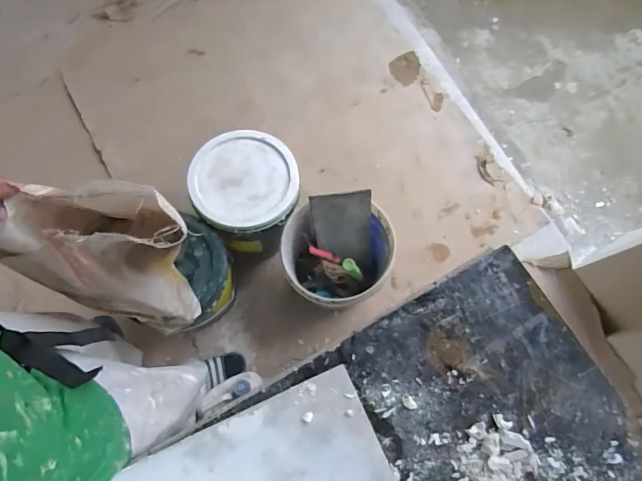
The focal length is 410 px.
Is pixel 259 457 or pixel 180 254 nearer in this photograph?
pixel 259 457

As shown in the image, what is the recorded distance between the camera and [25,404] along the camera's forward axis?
35.7cm

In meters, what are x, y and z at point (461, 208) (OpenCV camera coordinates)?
(0.480, -0.108, 1.425)

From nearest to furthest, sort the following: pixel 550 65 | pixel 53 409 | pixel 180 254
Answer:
pixel 53 409 < pixel 180 254 < pixel 550 65

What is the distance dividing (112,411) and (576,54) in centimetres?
207.8

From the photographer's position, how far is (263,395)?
0.527m

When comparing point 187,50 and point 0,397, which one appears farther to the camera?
point 187,50

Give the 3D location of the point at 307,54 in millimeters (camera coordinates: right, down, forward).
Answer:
(-53, -721, 1633)

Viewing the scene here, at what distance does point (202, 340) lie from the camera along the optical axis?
1.288 m

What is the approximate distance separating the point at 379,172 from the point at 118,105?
100.8cm

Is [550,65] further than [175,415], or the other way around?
[550,65]

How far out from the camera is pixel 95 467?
45.1 centimetres

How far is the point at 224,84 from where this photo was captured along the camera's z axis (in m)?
1.596

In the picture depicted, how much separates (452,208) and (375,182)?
0.277m

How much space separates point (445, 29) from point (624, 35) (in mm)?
722

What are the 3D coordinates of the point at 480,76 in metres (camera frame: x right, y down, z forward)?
(0.657, -0.673, 1.738)

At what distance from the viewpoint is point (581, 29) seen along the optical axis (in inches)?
71.80

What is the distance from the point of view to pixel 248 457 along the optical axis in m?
0.496

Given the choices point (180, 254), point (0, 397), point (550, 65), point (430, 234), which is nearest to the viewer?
point (0, 397)

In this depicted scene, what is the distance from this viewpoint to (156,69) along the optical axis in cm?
162.3

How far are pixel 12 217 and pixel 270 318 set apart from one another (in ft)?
2.729

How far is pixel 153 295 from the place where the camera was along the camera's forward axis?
0.816m

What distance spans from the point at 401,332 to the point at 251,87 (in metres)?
1.300
